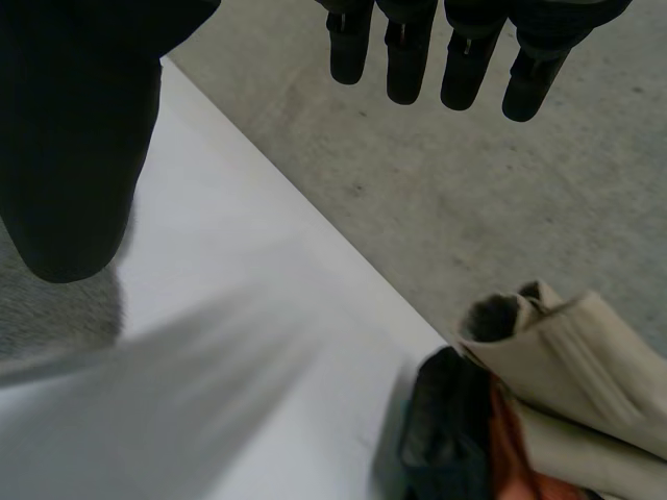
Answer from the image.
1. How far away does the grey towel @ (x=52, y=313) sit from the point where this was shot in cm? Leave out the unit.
21.7
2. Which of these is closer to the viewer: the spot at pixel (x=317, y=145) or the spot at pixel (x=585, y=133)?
spot at pixel (x=585, y=133)
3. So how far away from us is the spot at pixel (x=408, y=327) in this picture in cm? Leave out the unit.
59.9
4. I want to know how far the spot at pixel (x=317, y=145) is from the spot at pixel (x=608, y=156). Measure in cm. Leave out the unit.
43.5
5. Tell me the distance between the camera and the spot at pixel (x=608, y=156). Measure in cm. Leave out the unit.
57.6
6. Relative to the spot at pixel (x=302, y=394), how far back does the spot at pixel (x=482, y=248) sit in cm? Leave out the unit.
33.2
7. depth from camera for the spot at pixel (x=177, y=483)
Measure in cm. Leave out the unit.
19.8
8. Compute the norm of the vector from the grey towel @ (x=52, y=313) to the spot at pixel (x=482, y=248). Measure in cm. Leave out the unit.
57.9
